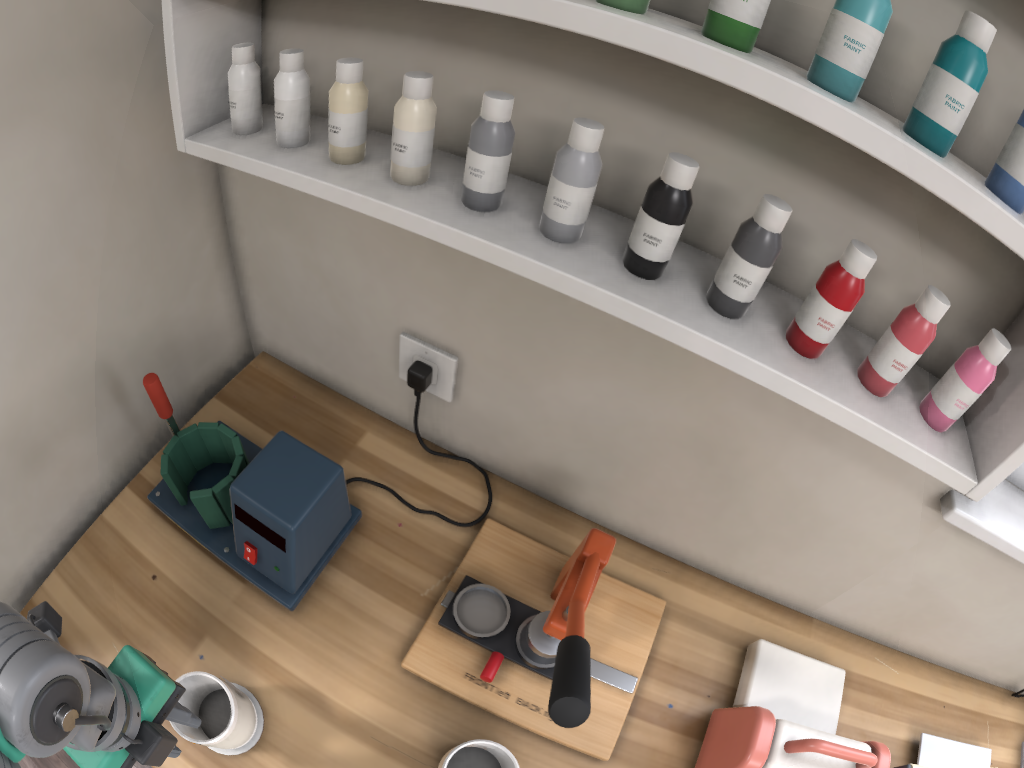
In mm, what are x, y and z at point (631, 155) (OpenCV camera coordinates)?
(99, -189, 403)

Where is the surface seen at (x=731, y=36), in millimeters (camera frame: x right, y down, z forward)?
(127, -201, 243)

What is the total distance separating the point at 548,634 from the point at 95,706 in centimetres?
43.3

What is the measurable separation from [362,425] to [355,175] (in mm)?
467

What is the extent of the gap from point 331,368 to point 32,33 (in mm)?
636

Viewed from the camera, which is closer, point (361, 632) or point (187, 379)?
point (361, 632)

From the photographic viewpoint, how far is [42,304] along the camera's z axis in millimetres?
437

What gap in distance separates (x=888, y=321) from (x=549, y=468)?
1.552 feet

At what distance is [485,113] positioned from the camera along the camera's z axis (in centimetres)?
34.9

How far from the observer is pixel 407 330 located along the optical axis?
665 millimetres

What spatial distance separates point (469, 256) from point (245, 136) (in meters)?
0.271

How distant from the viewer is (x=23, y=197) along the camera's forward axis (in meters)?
0.360

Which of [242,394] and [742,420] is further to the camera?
[242,394]

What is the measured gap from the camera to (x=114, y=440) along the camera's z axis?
627 millimetres

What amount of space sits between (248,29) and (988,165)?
0.699 meters

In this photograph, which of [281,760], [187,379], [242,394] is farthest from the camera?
[242,394]

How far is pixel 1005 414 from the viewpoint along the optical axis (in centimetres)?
29.6

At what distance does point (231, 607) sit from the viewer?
574 mm

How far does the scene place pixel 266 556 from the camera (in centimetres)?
56.5

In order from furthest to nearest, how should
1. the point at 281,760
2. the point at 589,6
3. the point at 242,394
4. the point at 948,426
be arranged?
the point at 242,394 > the point at 281,760 > the point at 948,426 > the point at 589,6

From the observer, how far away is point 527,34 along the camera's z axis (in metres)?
0.367

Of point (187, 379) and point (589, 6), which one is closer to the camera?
point (589, 6)

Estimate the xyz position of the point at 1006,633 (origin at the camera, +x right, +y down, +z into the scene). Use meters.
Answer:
(0.803, 0.405, 0.523)
